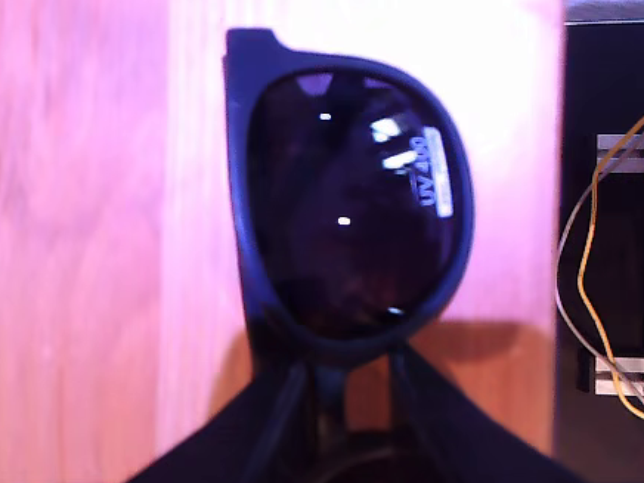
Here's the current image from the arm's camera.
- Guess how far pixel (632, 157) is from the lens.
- About 699 millimetres from the camera.
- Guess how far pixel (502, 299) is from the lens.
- About 142 millimetres from the camera.
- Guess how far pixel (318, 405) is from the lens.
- About 131 millimetres from the camera.
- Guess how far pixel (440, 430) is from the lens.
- About 94 millimetres from the camera.
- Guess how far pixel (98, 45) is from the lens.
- About 152 millimetres from the camera.
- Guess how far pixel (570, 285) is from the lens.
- About 716 millimetres from the camera.
